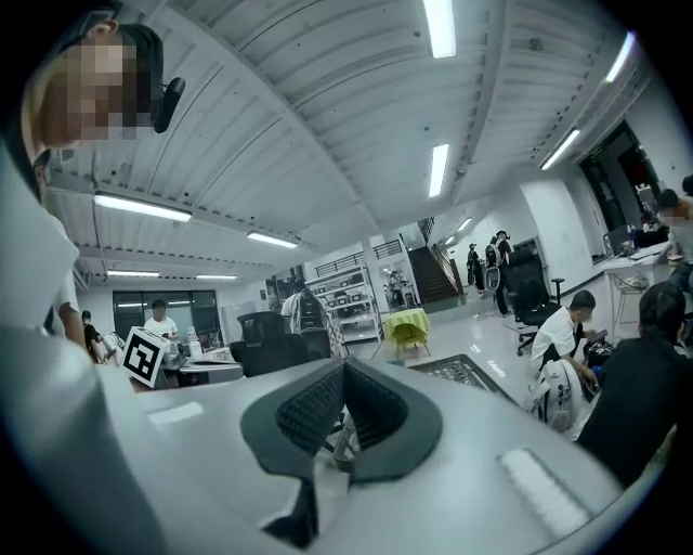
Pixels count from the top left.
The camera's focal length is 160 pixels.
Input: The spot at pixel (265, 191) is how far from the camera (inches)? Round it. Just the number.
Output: 82
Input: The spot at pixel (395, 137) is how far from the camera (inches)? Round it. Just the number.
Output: 64
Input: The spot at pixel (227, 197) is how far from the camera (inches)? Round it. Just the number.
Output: 75
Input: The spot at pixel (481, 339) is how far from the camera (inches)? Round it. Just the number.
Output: 80
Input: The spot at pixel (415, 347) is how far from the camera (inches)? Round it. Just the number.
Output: 103
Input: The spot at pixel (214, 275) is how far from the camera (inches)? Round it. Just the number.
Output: 148
